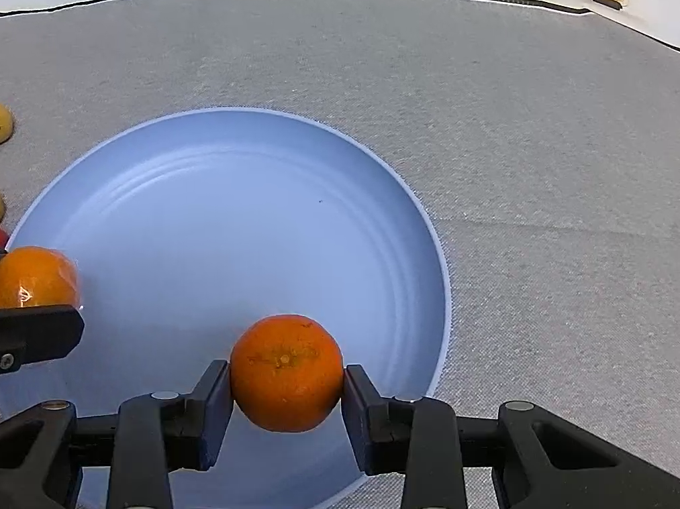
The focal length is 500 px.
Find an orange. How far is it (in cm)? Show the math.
Position in the image: (286, 371)
Edges: (286, 314), (286, 431)
Apparent size = 431 - 314 = 117 px
Actual size ≈ 3.3 cm
Distance from the camera = focal length × actual size / apparent size = 500 × 3.3 / 117 = 14.1 cm
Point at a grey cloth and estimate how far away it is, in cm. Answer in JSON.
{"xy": [626, 202], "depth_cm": 24.2}
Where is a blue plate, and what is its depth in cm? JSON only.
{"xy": [201, 223], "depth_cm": 23.8}
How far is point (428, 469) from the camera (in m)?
0.07
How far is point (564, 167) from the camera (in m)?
0.26
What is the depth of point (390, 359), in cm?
20.5
